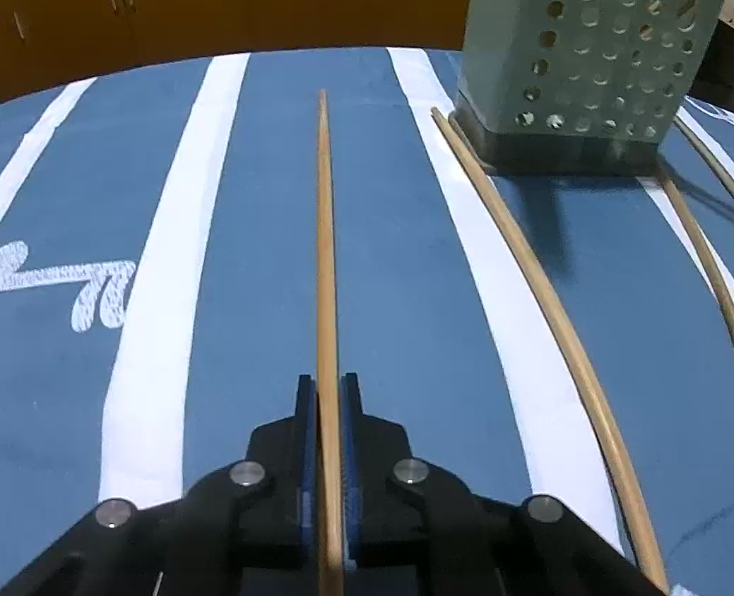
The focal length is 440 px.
Question: Report the depth value at point column 541, row 273. Answer in metres.
Answer: 0.16 metres.

Question: Report the depth value at point column 90, row 64. Answer in metres.
Answer: 1.06 metres.

Question: Report the depth value at point column 115, row 259. Answer in metres.
Answer: 0.16 metres.

Question: Report the depth value at point column 484, row 243. Answer in metres.
Answer: 0.17 metres.

Question: Report the depth value at point column 323, row 390. Answer in metres.
Answer: 0.13 metres.

Question: Report the depth value at point column 607, row 58. Answer in metres.
Answer: 0.15 metres.

Question: What's the spatial distance between point column 323, row 390 and point column 541, row 273? Answer in metres.
Answer: 0.09 metres.

